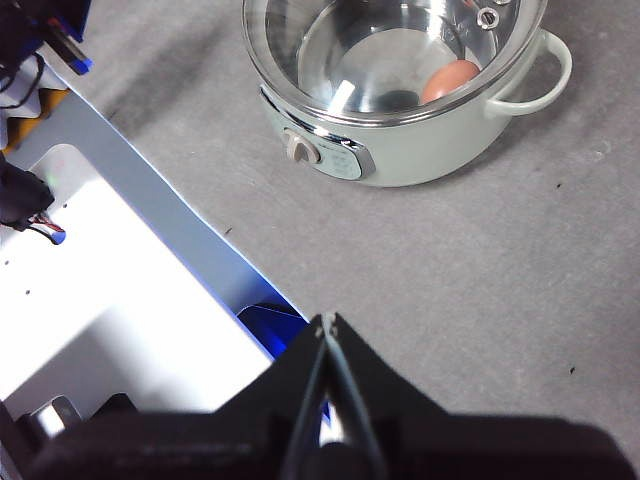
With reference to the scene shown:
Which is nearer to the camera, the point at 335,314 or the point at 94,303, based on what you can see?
the point at 335,314

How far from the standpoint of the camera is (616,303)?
0.386 meters

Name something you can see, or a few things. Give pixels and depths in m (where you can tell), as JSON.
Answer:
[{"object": "pot", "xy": [400, 141], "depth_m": 0.340}, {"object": "lid", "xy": [394, 40], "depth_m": 0.461}, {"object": "brown egg", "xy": [450, 81]}]

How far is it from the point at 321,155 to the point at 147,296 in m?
0.236

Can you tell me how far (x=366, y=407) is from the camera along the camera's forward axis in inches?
3.18

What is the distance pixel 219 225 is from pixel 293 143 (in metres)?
0.157

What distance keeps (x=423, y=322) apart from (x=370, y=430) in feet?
1.149

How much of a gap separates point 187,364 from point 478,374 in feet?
0.876

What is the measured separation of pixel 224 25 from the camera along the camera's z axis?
546 millimetres

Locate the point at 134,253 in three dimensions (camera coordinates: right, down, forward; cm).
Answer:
(-20.3, 1.6, 47.4)

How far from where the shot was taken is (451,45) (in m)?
0.439

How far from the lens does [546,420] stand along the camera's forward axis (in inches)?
2.28

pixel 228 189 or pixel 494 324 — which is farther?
pixel 228 189

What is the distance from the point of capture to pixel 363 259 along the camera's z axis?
439mm

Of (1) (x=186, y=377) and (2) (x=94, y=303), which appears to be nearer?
(1) (x=186, y=377)

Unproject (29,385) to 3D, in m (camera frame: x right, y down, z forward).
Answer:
(-0.300, 0.148, 0.454)

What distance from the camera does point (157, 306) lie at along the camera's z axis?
1.485 feet

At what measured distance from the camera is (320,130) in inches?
13.42
